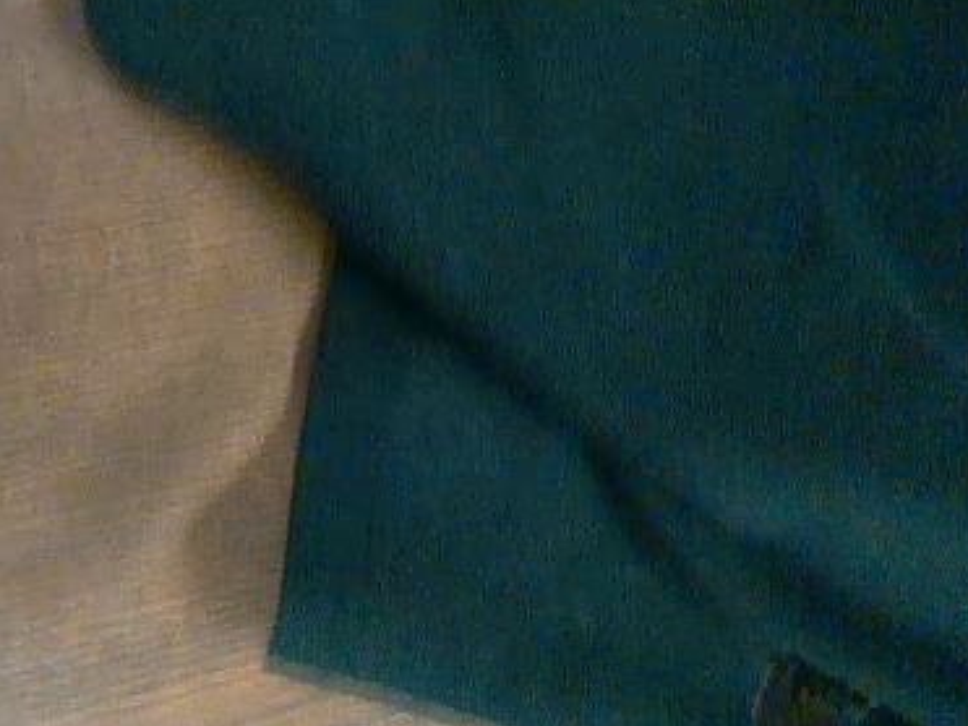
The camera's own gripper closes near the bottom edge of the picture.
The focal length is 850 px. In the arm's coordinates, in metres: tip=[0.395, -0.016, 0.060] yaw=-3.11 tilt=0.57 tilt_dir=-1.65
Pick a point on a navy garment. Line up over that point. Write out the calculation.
Navy garment: at (755, 186)
Going straight down, the gripper lands at: (342, 621)
Error right in the picture ≈ 0.088 m
Error up in the picture ≈ 0.089 m
Picture right, in the arm's axes = (cos(yaw), sin(yaw)) = (cos(-3.11), sin(-3.11)) = (-1.000, -0.032)
Picture up, in the arm's axes = (-sin(yaw), cos(yaw)) = (0.032, -1.000)
Move = error right * picture right + error up * picture up = 0.088 * (-1.000, -0.032) + 0.089 * (0.032, -1.000) = (-0.085, -0.092) m
Goal = tip + move = (0.395, -0.016) + (-0.085, -0.092) = (0.310, -0.108) m
Distance to move = sqrt((-0.085)^2 + (-0.092)^2) = 0.125 m
Already lined up (within 0.02 m)? 0.125 >= 0.02, so no
